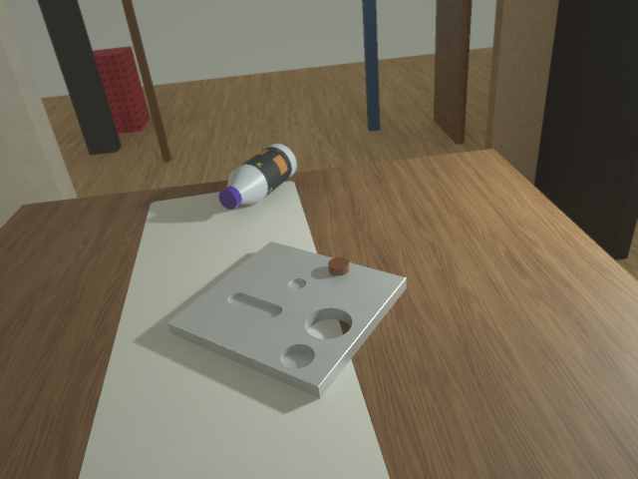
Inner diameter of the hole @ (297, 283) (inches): 0.8
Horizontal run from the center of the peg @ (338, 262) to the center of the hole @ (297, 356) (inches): 5.4
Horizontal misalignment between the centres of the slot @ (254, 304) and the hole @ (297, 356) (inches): 3.6
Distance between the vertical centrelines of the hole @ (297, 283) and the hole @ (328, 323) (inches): 3.0
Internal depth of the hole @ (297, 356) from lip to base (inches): 0.3
